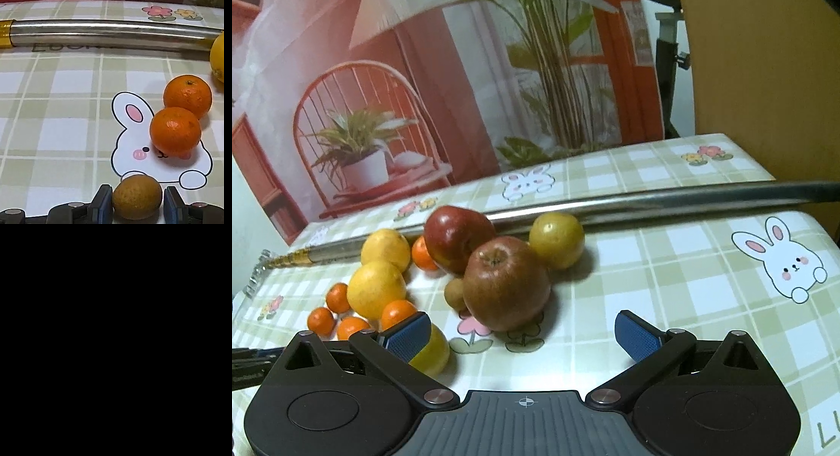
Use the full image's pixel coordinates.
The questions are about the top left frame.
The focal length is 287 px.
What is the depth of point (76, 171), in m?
0.178
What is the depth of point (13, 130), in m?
0.194
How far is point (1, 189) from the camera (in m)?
0.161
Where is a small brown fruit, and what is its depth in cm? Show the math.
Location: (137, 197)
Edge pixels: (137, 173), (137, 220)
Size in pixels = 220 - 173 = 47 px
True size ≈ 2.4 cm
Depth = focal length · true size / size in pixels = 287 · 2.4 / 47 = 14.7 cm
